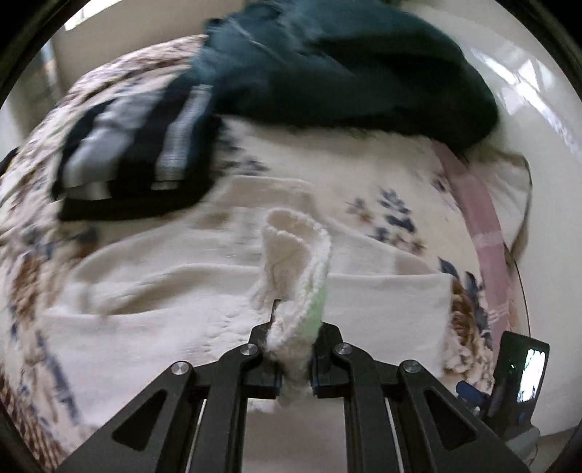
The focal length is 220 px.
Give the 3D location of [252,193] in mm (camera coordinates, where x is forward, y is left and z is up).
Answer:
(307, 58, 75)

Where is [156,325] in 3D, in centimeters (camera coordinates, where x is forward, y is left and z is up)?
(19.6, 14.8, -8.6)

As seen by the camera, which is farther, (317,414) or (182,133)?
(182,133)

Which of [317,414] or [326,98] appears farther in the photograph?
[326,98]

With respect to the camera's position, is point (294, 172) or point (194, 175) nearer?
point (194, 175)

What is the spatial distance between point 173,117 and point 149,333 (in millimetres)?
311

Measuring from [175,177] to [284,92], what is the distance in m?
0.24

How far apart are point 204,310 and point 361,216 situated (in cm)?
25.3

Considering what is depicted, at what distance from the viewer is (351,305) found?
256 millimetres

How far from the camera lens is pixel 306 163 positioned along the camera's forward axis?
1.171 ft

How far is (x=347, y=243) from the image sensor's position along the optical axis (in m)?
0.29

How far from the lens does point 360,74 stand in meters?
0.31

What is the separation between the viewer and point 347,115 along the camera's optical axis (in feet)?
1.19

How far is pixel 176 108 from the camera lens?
28.2 cm

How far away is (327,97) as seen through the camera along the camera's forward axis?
328 millimetres

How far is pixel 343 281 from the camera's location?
0.882ft

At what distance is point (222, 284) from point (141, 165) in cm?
19.2
